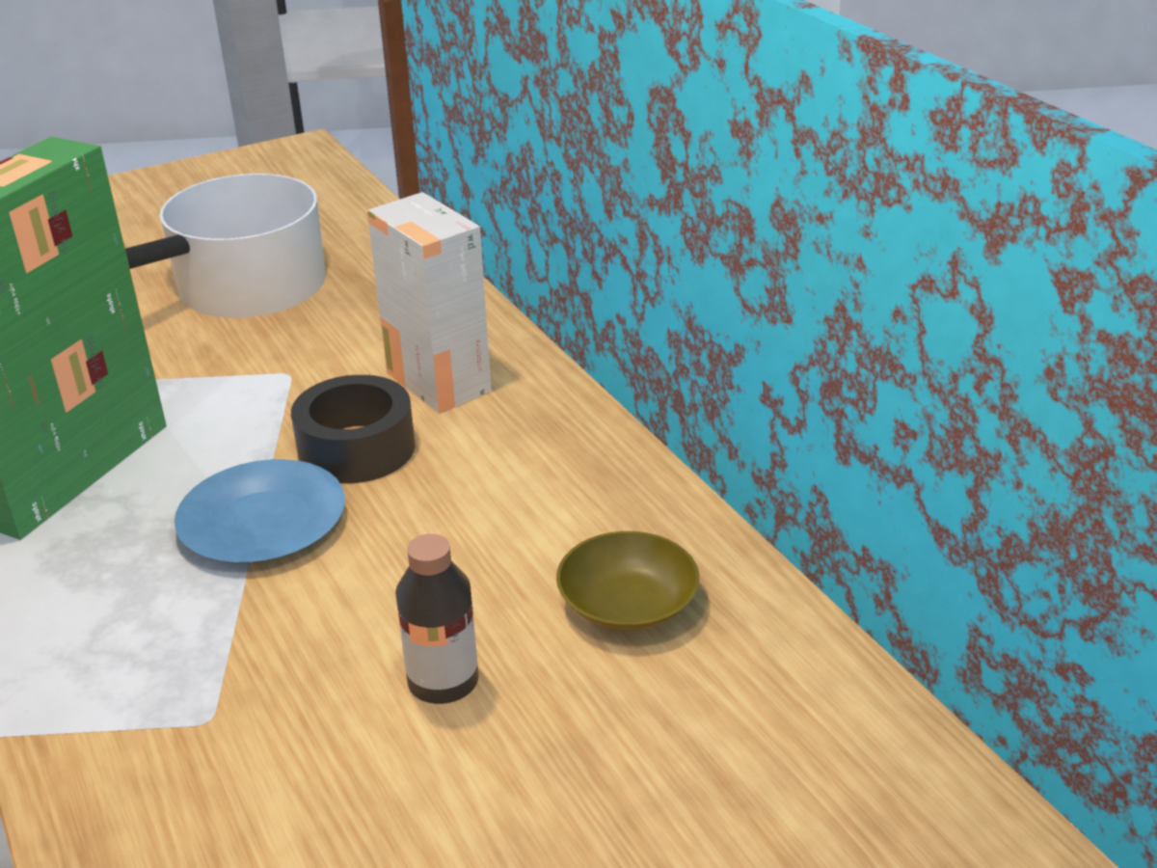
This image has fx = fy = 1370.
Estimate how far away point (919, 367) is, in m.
1.126
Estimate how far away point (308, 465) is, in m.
1.229
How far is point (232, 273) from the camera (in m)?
1.456
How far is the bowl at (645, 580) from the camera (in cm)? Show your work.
True size ≈ 11.3 cm
Opposite edges: (556, 580), (699, 580)
Apparent size = 699 − 556 = 143 px
Distance = focal length × true size / apparent size = 1370 × 11.3 / 143 = 108.3 cm
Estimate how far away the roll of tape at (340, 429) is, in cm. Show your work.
True size ≈ 10.4 cm
Opposite edges: (295, 435), (411, 422)
Apparent size = √((411 − 295)² + (435 − 422)²) = 117 px
Distance = focal length × true size / apparent size = 1370 × 10.4 / 117 = 121.8 cm
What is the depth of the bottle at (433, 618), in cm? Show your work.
True size ≈ 5.2 cm
Opposite edges: (400, 623), (472, 614)
Apparent size = √((472 − 400)² + (623 − 614)²) = 73 px
Distance = focal length × true size / apparent size = 1370 × 5.2 / 73 = 97.6 cm
